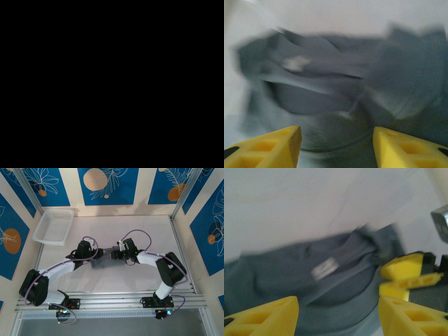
Find the depth of the surface at (344,223). Answer in a sentence.
=> The surface at (344,223) appears at a camera distance of 275 millimeters.
Find the depth of the inside-out t-shirt located at (294,273). Answer in a sentence.
=> The inside-out t-shirt located at (294,273) appears at a camera distance of 194 millimeters.
Find the depth of the surface at (385,214). Answer in a sentence.
=> The surface at (385,214) appears at a camera distance of 347 millimeters.
Find the depth of the surface at (406,205). Answer in a sentence.
=> The surface at (406,205) appears at a camera distance of 411 millimeters.
Find the depth of the surface at (316,283). Answer in a sentence.
=> The surface at (316,283) appears at a camera distance of 191 millimeters.
Find the depth of the surface at (365,183). Answer in a sentence.
=> The surface at (365,183) appears at a camera distance of 351 millimeters.
